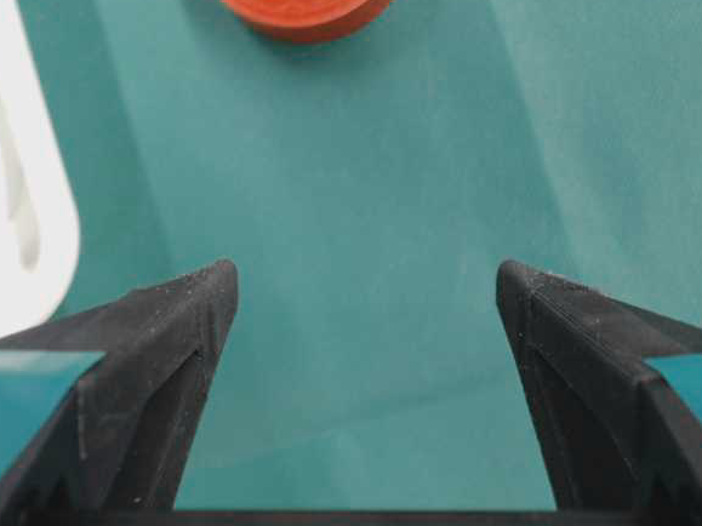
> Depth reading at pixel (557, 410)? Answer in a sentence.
I'd estimate 0.137 metres.
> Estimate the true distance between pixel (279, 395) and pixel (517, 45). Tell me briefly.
~0.142 metres
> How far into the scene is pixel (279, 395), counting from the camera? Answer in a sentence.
I'd say 0.266 metres.
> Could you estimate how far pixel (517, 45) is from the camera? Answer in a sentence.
Its depth is about 0.259 metres.
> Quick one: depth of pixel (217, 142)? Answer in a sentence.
That's 0.270 metres.
